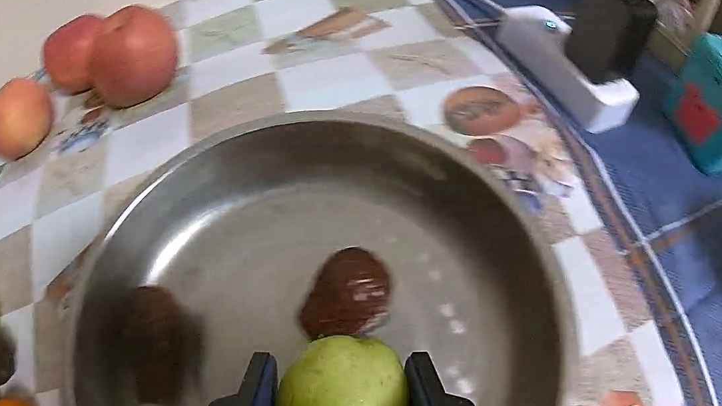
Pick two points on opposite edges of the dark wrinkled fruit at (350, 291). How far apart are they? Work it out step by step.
Physical size ≈ 3.5 cm
Opposite edges: (308, 295), (391, 288)
Size in pixels = √((391 - 308)² + (295 - 288)²) = 83 px
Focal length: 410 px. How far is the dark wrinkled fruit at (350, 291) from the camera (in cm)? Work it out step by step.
Distance from the camera = focal length × physical size / size in pixels = 410 × 3.5 / 83 = 17.3 cm
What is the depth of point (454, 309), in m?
0.187
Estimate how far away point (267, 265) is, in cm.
20.6
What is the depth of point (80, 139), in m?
0.269
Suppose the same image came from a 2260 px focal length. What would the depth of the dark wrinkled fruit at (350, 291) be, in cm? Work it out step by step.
Distance from the camera = focal length × physical size / size in pixels = 2260 × 3.5 / 83 = 95.3 cm
